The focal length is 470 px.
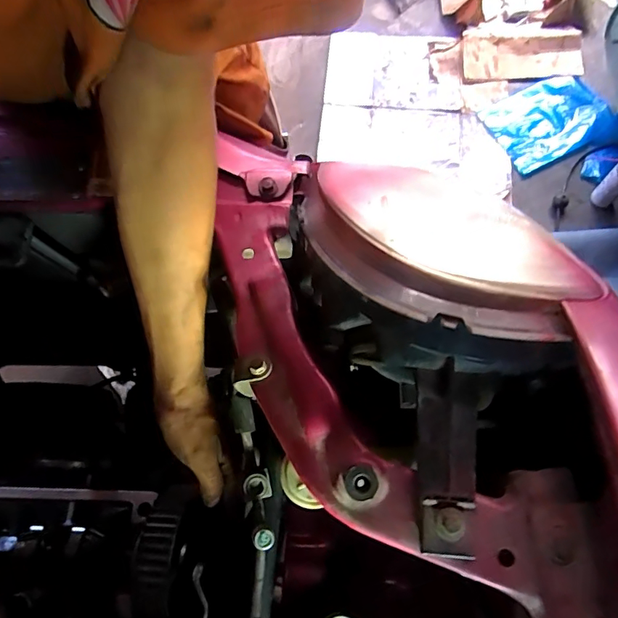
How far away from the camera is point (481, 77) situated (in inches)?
59.20

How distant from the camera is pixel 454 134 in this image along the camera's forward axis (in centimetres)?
147.3

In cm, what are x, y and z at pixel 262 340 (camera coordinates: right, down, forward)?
(-3.4, 2.5, 35.1)

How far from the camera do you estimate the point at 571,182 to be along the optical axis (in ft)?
4.59

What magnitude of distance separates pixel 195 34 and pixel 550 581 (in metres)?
0.38

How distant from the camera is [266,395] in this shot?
33.2 cm

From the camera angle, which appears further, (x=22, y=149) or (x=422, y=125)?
(x=422, y=125)

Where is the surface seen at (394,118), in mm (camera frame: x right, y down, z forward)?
(270, -593, 1490)

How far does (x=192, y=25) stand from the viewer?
0.28 m

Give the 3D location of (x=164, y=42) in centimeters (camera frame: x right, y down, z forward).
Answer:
(-8.3, -15.4, 28.7)

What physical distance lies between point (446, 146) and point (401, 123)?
16.0 centimetres

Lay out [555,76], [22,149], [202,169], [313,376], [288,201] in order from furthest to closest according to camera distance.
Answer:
1. [555,76]
2. [22,149]
3. [288,201]
4. [202,169]
5. [313,376]

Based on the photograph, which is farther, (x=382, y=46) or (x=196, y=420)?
(x=382, y=46)

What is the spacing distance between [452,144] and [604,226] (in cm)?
51.3

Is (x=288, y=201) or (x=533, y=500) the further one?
(x=288, y=201)

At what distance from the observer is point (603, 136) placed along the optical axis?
142.5 centimetres

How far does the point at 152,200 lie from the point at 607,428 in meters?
0.33

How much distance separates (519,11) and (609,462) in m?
1.81

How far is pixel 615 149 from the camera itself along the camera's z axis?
1.37 meters

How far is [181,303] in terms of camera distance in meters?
0.39

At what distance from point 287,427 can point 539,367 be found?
169mm

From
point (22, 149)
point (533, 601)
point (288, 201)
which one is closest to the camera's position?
point (533, 601)

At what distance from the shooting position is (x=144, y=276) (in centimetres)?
38.0
